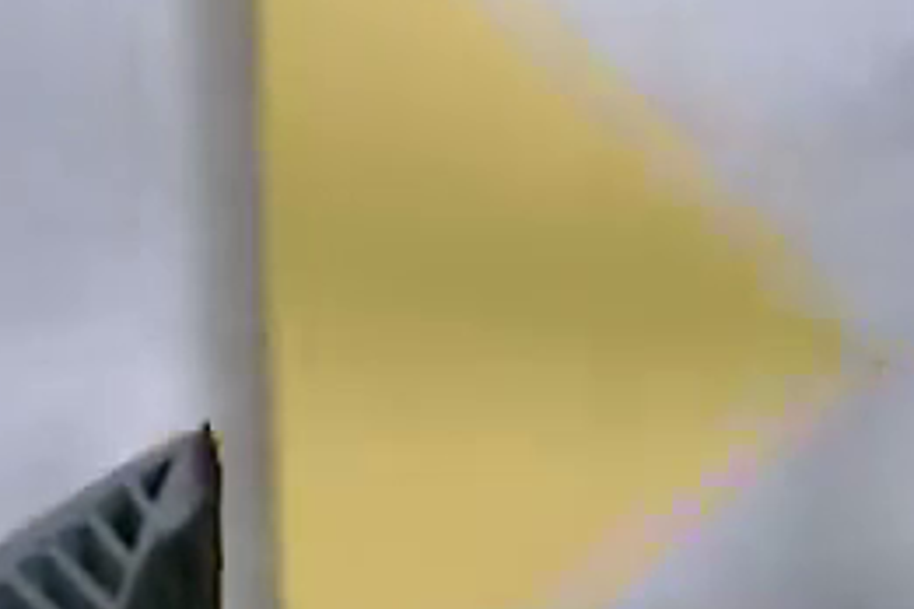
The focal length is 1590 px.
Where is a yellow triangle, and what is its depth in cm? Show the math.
Location: (467, 295)
Opposite edges: (261, 293), (806, 262)
Span in the image = sqrt((806 - 261)^2 + (293 - 262)^2) = 546 px
True span ≈ 4.5 cm
Depth = focal length * true span / span in the image = 1590 * 4.5 / 546 = 13.1 cm
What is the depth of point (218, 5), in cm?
12.4
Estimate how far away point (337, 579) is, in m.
0.142
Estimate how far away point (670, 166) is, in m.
0.129
